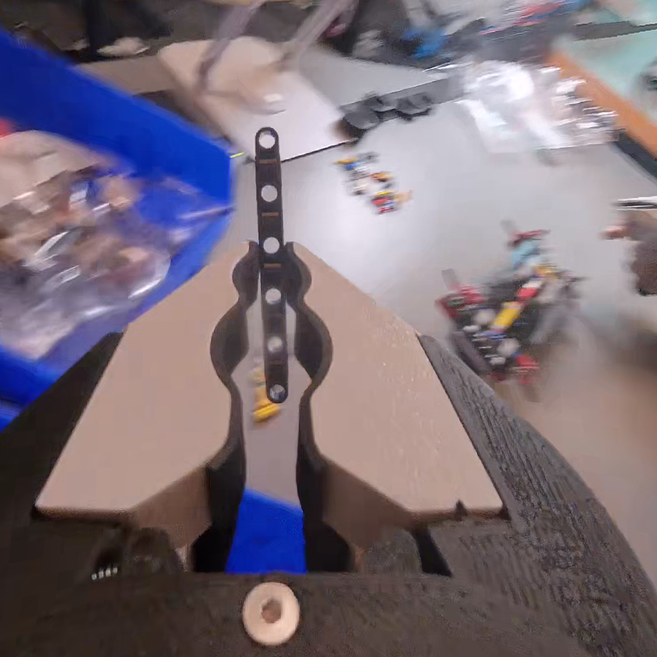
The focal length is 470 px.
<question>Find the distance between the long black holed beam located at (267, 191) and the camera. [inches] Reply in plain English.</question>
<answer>Around 5.5 inches.</answer>
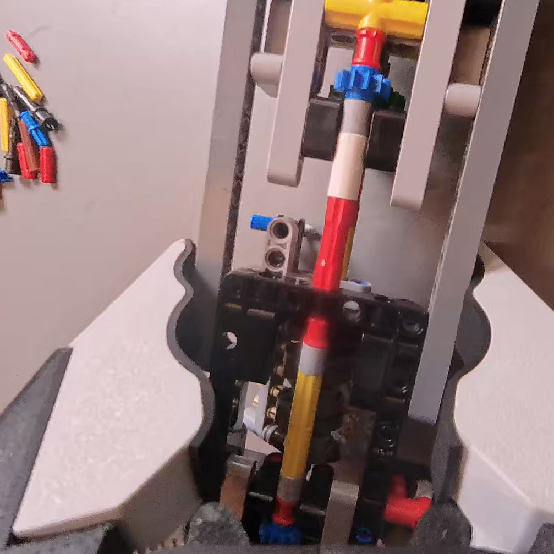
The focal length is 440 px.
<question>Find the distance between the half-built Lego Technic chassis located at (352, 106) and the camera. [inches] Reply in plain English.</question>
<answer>Around 4.2 inches.</answer>
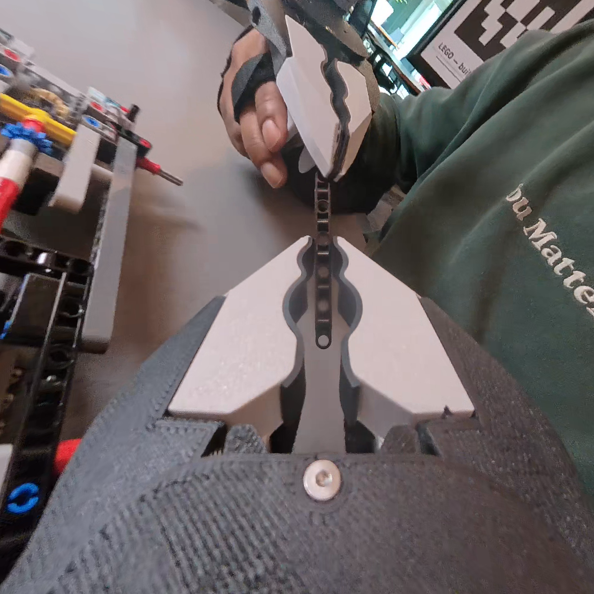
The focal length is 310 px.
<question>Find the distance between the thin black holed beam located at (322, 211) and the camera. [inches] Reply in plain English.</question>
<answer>Around 5.5 inches.</answer>
